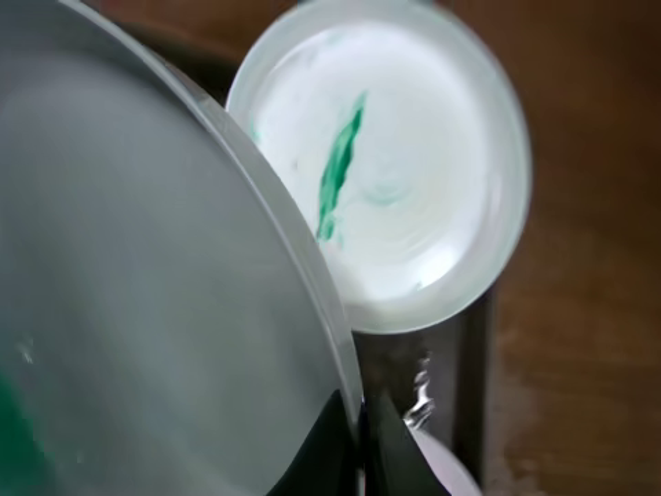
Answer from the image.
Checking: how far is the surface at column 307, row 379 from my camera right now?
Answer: approximately 108 millimeters
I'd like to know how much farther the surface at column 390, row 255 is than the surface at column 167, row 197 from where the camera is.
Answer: approximately 147 millimeters
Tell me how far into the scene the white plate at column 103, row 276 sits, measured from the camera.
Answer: approximately 121 millimeters
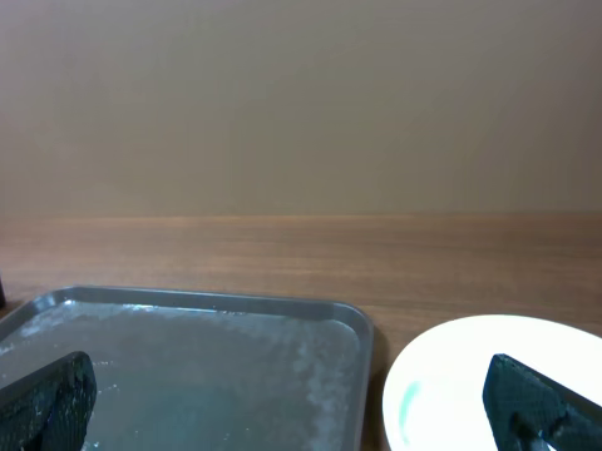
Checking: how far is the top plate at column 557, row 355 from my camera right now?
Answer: approximately 313 millimeters
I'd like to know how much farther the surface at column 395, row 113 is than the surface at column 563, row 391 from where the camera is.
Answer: approximately 472 millimeters
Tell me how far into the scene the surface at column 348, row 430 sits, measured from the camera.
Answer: approximately 288 millimeters
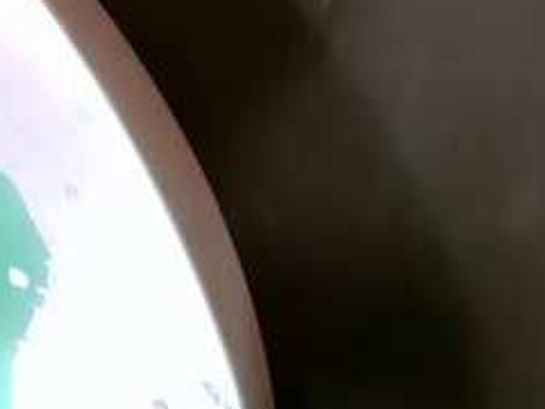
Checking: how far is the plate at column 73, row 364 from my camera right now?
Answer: approximately 113 millimeters
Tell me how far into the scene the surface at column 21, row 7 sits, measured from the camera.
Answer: approximately 92 millimeters
